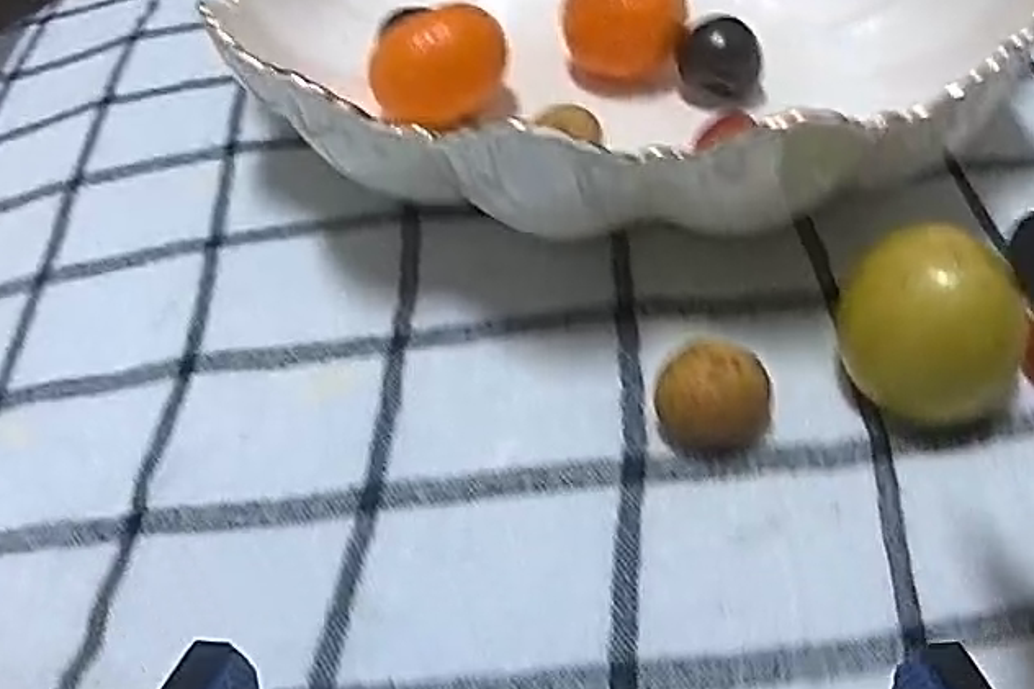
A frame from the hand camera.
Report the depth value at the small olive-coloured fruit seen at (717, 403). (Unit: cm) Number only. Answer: 22.6
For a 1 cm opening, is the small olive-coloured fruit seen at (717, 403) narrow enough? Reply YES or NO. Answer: NO
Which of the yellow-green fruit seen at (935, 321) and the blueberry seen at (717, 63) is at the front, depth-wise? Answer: yellow-green fruit
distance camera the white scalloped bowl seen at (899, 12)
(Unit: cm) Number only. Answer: 34.8
